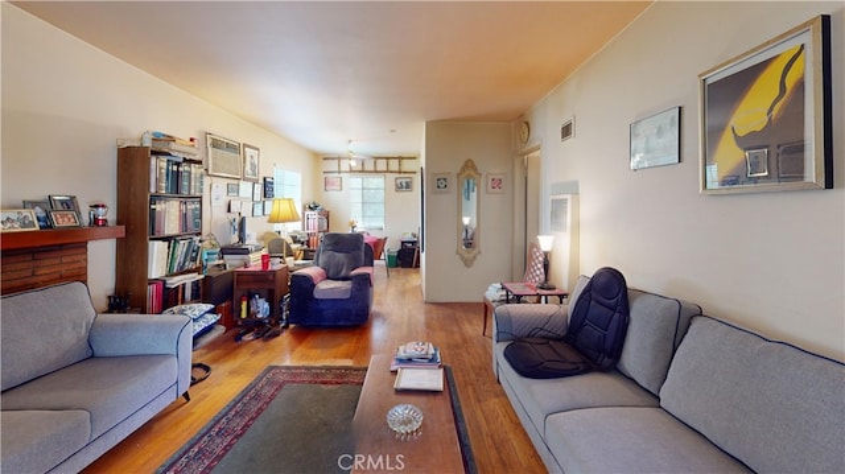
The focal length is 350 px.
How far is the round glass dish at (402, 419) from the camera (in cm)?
149.0
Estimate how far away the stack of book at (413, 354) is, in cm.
208.6
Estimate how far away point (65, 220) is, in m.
2.338
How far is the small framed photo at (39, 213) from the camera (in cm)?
223.2
